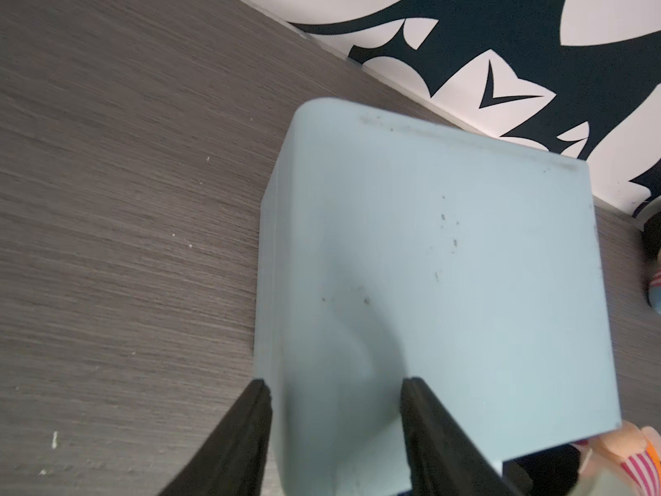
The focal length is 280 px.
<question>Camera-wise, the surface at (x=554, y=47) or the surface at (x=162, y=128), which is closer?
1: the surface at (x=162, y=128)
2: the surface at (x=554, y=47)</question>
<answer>1</answer>
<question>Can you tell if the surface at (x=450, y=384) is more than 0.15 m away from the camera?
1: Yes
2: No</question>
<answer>2</answer>
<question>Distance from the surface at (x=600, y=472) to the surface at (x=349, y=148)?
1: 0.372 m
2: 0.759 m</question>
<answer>1</answer>
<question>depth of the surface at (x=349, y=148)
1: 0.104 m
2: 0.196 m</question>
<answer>1</answer>
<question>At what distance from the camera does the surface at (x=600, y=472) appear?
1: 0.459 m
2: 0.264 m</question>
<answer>2</answer>
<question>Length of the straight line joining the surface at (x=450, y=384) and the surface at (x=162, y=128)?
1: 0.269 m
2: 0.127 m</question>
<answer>1</answer>
